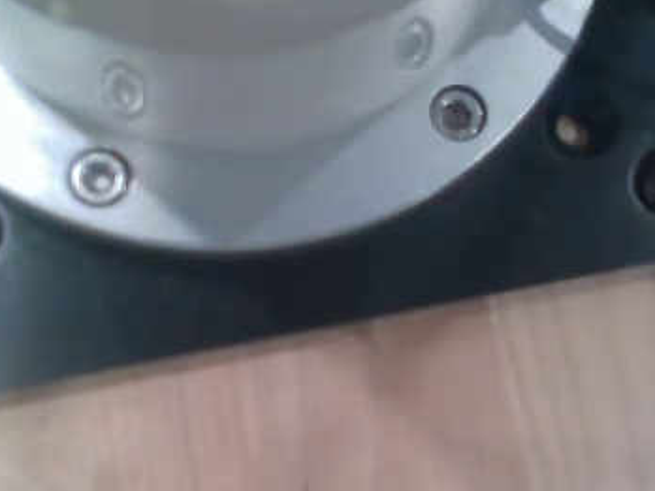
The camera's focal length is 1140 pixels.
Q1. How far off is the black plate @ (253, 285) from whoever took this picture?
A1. 165mm

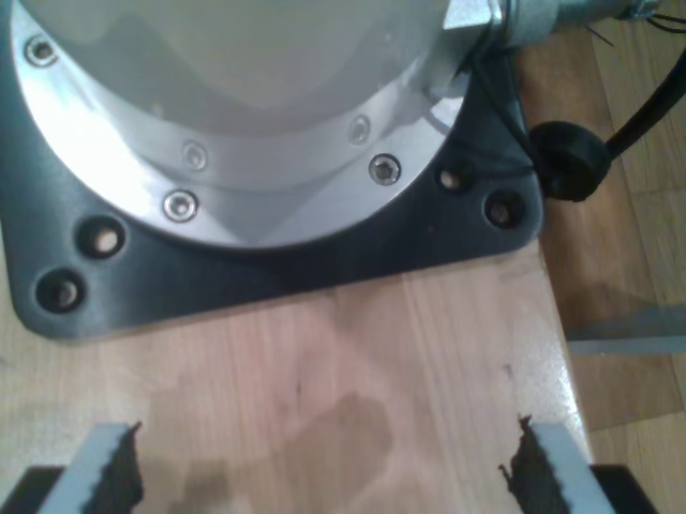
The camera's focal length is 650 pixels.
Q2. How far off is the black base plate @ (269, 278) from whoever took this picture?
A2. 164mm

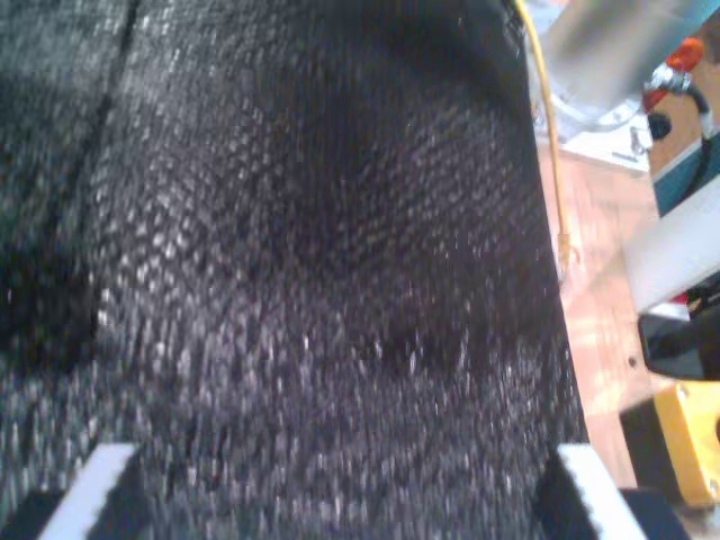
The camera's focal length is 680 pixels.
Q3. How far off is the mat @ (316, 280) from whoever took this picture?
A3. 349mm

